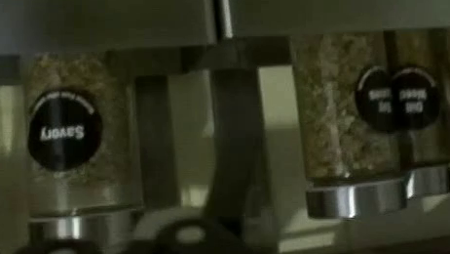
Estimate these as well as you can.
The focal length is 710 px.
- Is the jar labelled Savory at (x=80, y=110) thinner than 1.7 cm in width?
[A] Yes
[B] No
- B
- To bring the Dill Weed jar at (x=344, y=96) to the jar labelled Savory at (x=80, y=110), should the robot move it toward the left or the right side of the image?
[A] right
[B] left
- B
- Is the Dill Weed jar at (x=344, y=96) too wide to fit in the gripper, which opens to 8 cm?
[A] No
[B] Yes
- A
